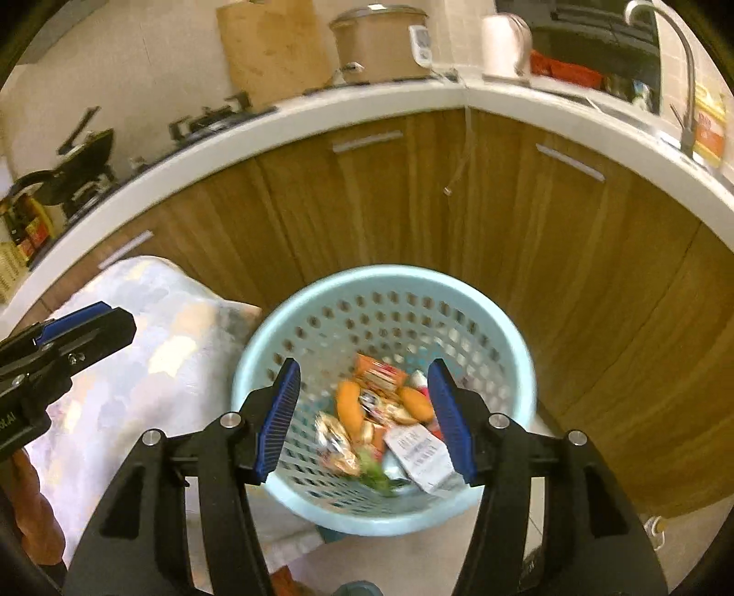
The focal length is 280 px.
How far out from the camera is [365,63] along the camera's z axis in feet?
1.757

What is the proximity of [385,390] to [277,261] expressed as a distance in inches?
13.51

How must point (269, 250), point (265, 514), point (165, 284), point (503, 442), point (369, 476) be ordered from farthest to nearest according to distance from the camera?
point (269, 250) > point (369, 476) > point (165, 284) > point (265, 514) > point (503, 442)

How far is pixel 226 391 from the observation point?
9.00 inches

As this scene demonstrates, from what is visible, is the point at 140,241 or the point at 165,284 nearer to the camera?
the point at 165,284

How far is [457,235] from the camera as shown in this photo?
744mm

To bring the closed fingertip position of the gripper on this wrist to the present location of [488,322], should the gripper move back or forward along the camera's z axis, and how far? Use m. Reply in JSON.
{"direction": "forward", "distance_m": 0.131}

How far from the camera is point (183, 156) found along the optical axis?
34.0 cm

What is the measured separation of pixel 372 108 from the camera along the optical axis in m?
0.425

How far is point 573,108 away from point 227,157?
57.2 centimetres

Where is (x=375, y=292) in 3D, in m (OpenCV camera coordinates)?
(0.012, -0.006, 0.334)

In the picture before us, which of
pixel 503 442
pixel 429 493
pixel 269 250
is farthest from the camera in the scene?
pixel 269 250

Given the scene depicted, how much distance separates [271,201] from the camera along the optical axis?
475mm

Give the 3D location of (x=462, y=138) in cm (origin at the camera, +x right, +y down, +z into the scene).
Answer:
(21.9, -36.3, 54.1)

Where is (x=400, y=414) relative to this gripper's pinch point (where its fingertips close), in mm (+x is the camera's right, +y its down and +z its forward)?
(47, 125, 239)

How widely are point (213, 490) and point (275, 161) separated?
491 mm

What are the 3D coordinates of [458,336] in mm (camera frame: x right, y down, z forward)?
(107, 45, 313)

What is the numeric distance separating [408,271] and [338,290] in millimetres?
83

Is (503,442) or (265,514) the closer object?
(503,442)

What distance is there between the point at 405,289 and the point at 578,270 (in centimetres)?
37.8

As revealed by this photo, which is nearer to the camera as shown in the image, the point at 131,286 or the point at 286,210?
the point at 131,286

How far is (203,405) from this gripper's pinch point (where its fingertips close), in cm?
15.5

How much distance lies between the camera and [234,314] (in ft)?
0.966

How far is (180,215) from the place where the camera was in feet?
1.327

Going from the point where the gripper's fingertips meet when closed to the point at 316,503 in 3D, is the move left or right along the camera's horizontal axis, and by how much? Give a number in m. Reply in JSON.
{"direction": "left", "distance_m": 0.039}

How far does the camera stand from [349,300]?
1.105 ft

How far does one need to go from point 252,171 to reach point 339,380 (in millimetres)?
372
